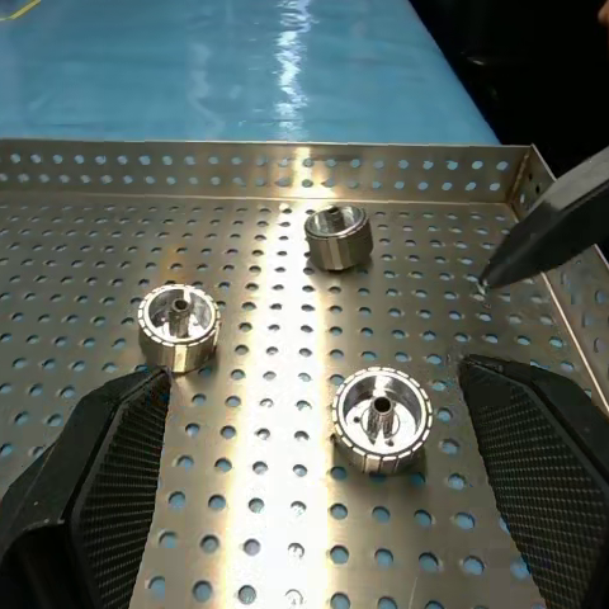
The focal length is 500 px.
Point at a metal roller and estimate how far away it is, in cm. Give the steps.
Pixel: (338, 229)
Edges: (308, 243), (370, 231)
Size in pixels = √((370 − 308)² + (243 − 231)²) = 63 px
Physical size ≈ 3.3 cm
Distance = focal length × physical size ÷ size in pixels = 500 × 3.3 ÷ 63 = 26.2 cm
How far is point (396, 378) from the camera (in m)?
0.198
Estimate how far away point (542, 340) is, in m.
0.235
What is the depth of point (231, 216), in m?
0.311
